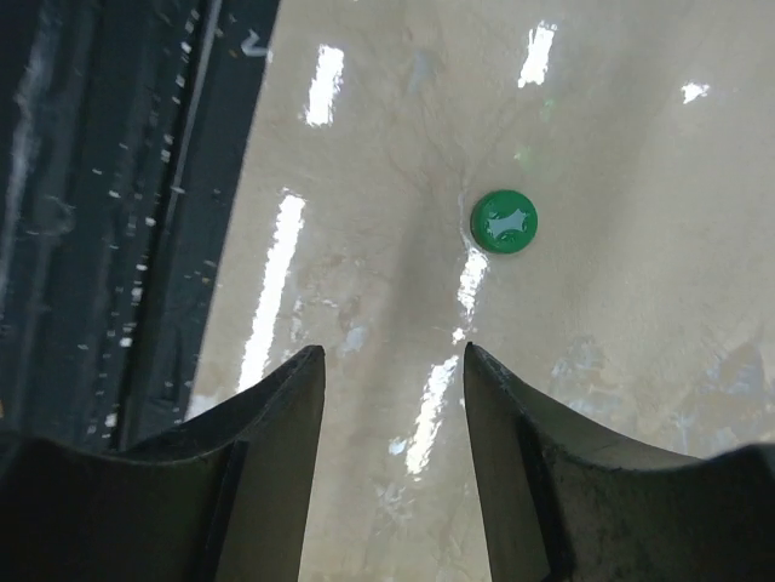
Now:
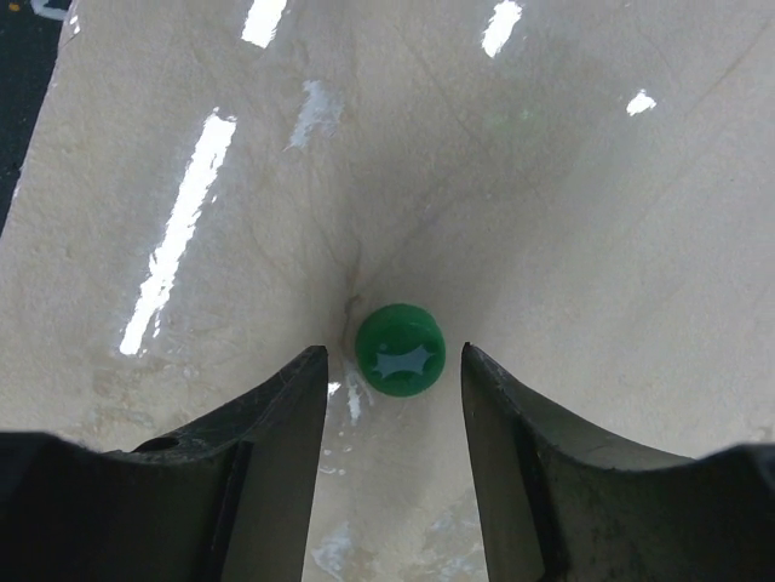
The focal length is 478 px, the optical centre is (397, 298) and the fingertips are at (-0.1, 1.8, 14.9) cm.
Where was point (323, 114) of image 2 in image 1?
[426, 70]
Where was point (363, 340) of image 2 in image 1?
[476, 217]
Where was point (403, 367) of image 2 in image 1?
[509, 227]
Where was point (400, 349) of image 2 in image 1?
[505, 214]
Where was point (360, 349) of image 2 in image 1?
[474, 224]
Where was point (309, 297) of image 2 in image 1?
[433, 196]
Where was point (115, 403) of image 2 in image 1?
[312, 292]
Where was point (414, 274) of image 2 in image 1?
[504, 168]
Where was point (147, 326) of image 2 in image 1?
[328, 233]
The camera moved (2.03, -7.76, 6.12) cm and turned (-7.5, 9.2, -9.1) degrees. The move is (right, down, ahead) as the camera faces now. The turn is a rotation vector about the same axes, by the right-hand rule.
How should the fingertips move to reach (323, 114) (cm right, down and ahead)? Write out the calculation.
Same point in image 1: (426, 70)
Lens distortion: small
With the camera's turn undone = (426, 70) rotated by (7.5, -9.2, 9.1) degrees = (392, -9)
Parallax in y = -9 - 114 = -123 px
Pixels from centre = -9 - 298 = -307 px
Depth = (focal length * move down - pixels from centre * move ahead) / parallax = (478 * (-7.76) - (-307) * 6.12) / (-123) = (-3709.28 - (-1878.84)) / (-123) = -1830.44 / (-123) = 14.9 cm
Right of the camera = (x - centre x) * depth / focal length = (323 - 397) * 14.9 / 478 = -2.3 cm
Down from the camera = (y - centre y) * depth / focal length = (114 - 298) * 14.9 / 478 = -5.7 cm
Offset = (right, down, depth) - fingertips = (-2.3, -5.7, 14.9) - (-0.1, 1.8, 14.9) = (-2.2, -7.5, 0.0) cm
Between the fingers? no
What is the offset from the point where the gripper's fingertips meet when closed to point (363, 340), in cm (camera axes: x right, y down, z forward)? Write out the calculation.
Same point in image 1: (476, 217)
Lens distortion: small
With the camera's turn undone = (476, 217) rotated by (7.5, -9.2, 9.1) degrees = (417, 161)
Parallax in y = 161 - 340 = -179 px
Pixels from centre = 161 - 298 = -137 px
Depth = (focal length * move down - pixels from centre * move ahead) / parallax = (478 * (-7.76) - (-137) * 6.12) / (-179) = (-3709.28 - (-838.44)) / (-179) = -2870.84 / (-179) = 16.0 cm
Right of the camera = (x - centre x) * depth / focal length = (363 - 397) * 16.0 / 478 = -1.1 cm
Down from the camera = (y - centre y) * depth / focal length = (340 - 298) * 16.0 / 478 = 1.4 cm
Offset = (right, down, depth) - fingertips = (-1.1, 1.4, 16.0) - (-0.1, 1.8, 14.9) = (-1.0, -0.4, 1.1) cm
Between the fingers? maybe
